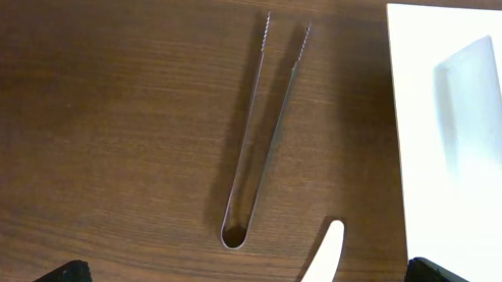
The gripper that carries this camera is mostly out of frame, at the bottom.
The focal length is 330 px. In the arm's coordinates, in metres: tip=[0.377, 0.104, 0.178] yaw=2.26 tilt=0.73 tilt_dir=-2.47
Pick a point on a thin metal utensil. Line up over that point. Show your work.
Thin metal utensil: at (275, 139)
Where the gripper would land: (243, 261)
Error right in the picture: about 0.027 m
Error up in the picture: about 0.108 m
Picture right, in the arm's axes = (cos(yaw), sin(yaw)) = (cos(2.26), sin(2.26)) = (-0.636, 0.772)
Picture up, in the arm's axes = (-sin(yaw), cos(yaw)) = (-0.772, -0.636)
Move = error right * picture right + error up * picture up = 0.027 * (-0.636, 0.772) + 0.108 * (-0.772, -0.636) = (-0.101, -0.048) m
New position = tip + move = (0.377, 0.104) + (-0.101, -0.048) = (0.276, 0.056) m
Distance to move = sqrt((-0.101)^2 + (-0.048)^2) = 0.112 m
Lined up to begin with (within 0.02 m)? 0.112 >= 0.02, so no
